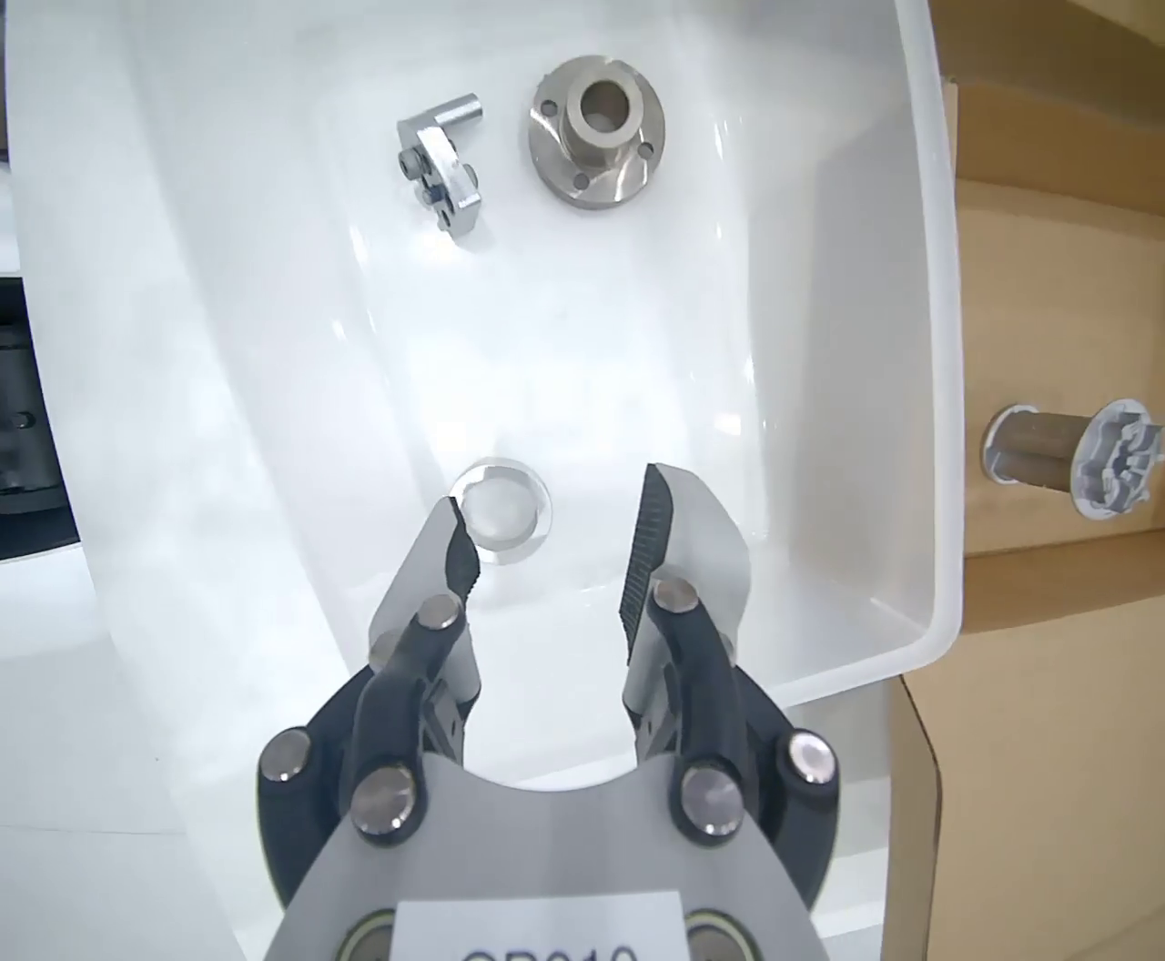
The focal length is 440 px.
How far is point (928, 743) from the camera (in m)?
0.174
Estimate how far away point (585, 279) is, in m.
0.194
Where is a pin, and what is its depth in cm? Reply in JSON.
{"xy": [442, 169], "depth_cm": 16.2}
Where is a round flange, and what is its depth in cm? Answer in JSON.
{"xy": [598, 132], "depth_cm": 16.2}
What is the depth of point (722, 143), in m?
0.187
